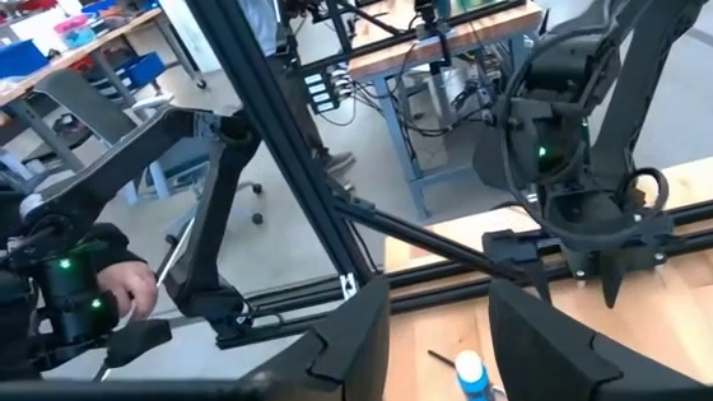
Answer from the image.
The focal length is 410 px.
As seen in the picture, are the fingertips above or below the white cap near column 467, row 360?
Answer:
above
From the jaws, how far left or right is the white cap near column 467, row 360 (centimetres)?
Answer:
5.6 cm to the right
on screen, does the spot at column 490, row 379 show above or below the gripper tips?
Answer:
below
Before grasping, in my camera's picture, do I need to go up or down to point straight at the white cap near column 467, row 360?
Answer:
down
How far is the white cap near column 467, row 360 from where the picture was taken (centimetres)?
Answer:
about 44.6 cm
